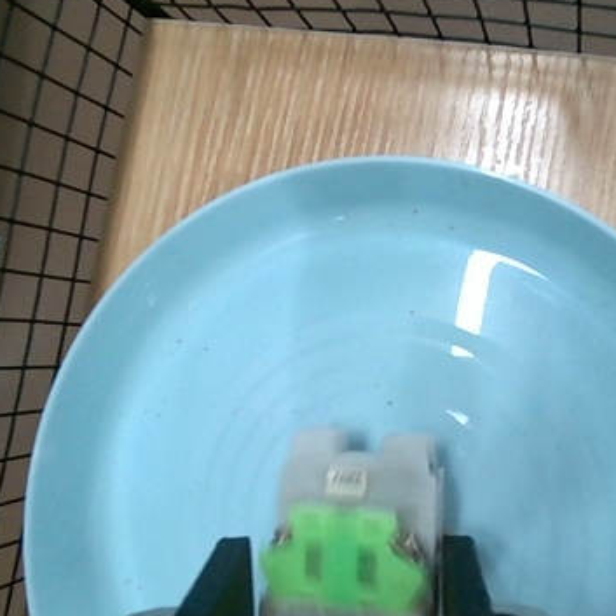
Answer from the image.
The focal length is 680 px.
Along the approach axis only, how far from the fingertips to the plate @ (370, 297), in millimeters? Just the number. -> 19
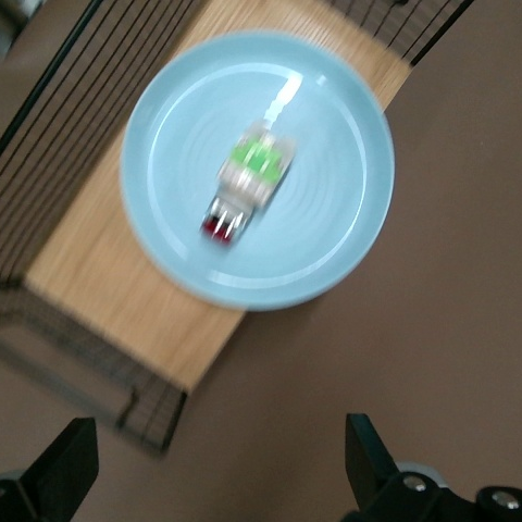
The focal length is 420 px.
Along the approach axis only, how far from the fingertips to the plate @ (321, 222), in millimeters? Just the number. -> 149
